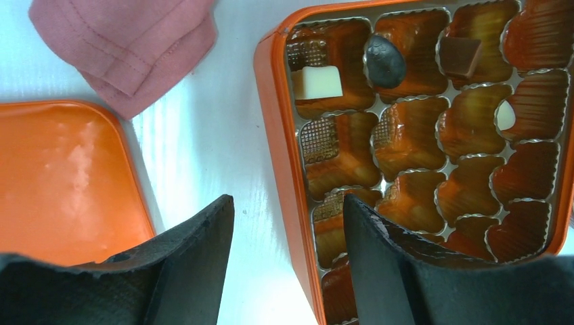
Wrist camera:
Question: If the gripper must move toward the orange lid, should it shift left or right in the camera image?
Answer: left

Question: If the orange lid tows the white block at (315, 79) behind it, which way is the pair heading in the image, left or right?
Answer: left

